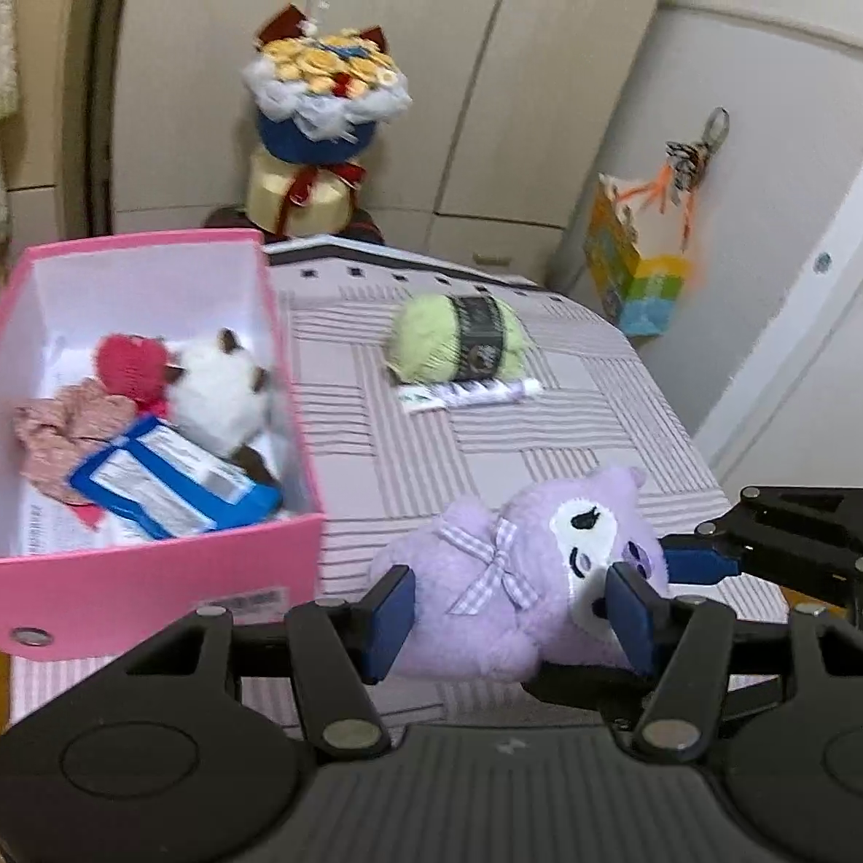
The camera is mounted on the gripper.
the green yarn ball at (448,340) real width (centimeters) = 8
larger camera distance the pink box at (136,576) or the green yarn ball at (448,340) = green yarn ball
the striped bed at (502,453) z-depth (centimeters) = 46
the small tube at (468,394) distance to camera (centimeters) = 48
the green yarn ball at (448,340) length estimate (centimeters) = 12
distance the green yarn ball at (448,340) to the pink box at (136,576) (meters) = 0.31
